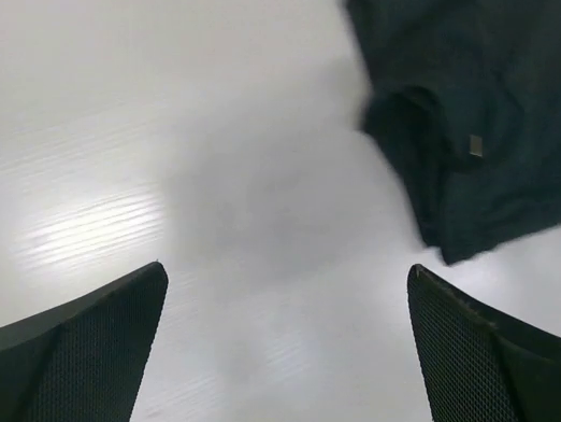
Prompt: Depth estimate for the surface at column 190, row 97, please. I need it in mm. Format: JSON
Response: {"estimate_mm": 333}

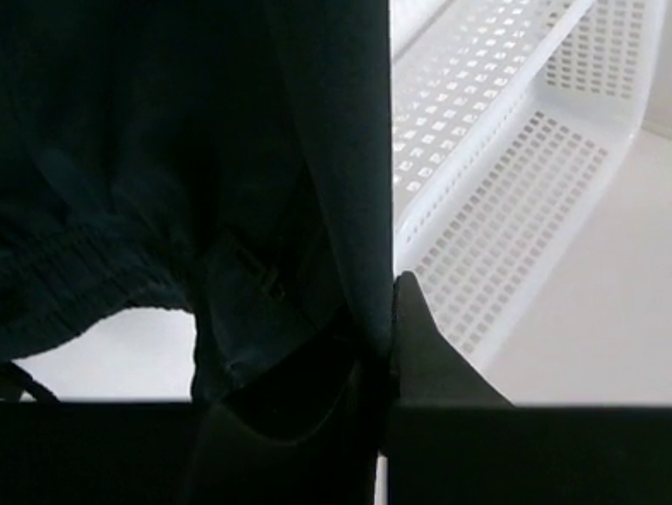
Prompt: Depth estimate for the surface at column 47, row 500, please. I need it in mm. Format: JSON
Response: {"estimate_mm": 34}

